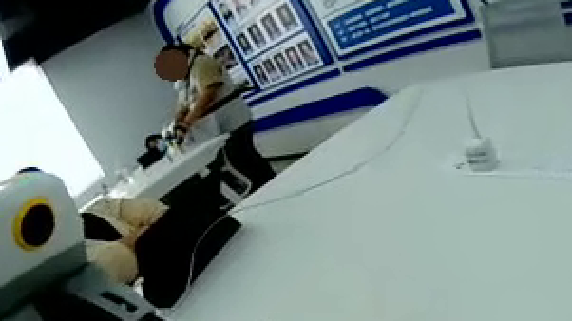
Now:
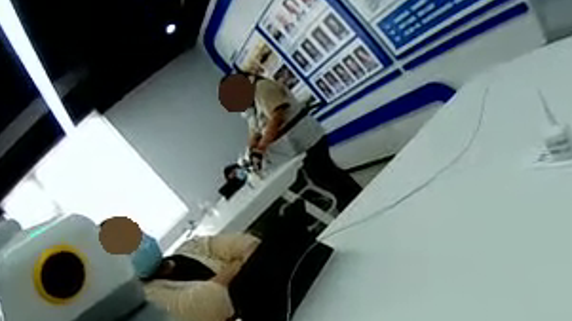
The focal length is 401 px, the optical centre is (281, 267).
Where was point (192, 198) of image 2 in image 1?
[110, 163]
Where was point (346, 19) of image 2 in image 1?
[298, 12]
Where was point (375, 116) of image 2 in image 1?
[304, 111]
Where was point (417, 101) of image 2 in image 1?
[349, 103]
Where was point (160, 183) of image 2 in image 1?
[81, 142]
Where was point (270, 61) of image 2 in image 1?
[214, 39]
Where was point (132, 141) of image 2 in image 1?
[62, 96]
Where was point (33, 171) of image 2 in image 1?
out of view
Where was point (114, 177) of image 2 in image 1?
[38, 130]
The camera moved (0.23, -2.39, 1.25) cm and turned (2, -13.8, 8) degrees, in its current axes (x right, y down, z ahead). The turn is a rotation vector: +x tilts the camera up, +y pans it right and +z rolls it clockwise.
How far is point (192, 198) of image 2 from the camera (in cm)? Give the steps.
In image 1: (110, 163)
Lens distortion: too large to triangulate
Depth: about 460.1 cm
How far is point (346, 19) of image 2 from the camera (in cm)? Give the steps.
In image 1: (298, 12)
Lens distortion: too large to triangulate
Depth: about 257.6 cm
